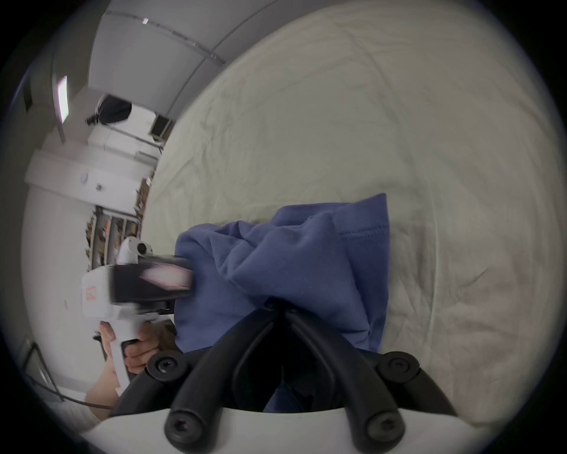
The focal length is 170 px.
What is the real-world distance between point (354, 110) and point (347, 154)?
37 mm

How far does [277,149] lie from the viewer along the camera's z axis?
13.3cm

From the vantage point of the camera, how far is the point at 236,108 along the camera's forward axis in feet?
0.663

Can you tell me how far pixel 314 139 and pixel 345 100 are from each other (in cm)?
4.1

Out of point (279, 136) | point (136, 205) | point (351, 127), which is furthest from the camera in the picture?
point (136, 205)

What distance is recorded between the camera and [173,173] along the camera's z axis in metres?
0.376

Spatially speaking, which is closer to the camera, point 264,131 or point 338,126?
point 338,126

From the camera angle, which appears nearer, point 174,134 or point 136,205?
point 174,134

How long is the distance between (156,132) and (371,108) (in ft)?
14.671

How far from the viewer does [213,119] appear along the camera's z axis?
10.28 inches

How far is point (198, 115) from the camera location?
37.0 cm

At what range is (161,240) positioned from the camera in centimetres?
34.5

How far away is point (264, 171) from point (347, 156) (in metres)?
0.074

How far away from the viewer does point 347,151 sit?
9.4 cm

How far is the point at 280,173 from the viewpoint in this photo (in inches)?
5.03

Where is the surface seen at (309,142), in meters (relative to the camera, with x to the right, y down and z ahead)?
(0.019, -0.063, 0.113)

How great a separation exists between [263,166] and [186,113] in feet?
2.653

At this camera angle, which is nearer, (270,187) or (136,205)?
(270,187)

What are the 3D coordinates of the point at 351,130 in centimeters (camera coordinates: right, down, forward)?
(4.5, -6.4, 9.3)

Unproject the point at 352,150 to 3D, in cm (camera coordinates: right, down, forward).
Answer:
(4.3, -4.8, 9.2)

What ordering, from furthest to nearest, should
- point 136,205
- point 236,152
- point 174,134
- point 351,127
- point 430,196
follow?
point 136,205 → point 174,134 → point 236,152 → point 351,127 → point 430,196

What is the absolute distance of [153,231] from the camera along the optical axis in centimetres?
44.6

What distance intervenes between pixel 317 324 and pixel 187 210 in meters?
0.265
